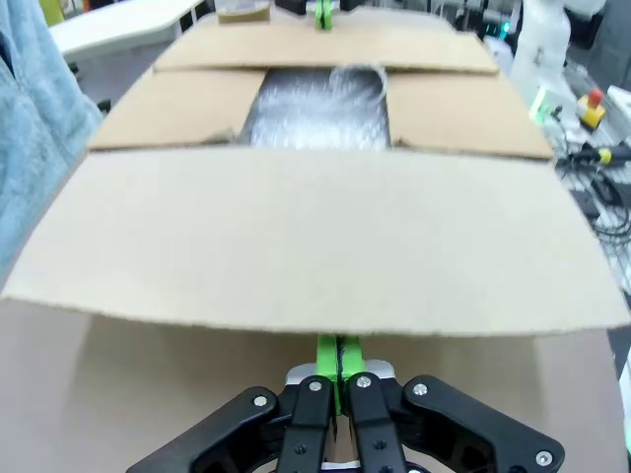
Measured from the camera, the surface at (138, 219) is 17.0 cm away.
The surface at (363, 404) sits 9.4 cm from the camera.
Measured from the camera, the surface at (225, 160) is 21.0 cm away.
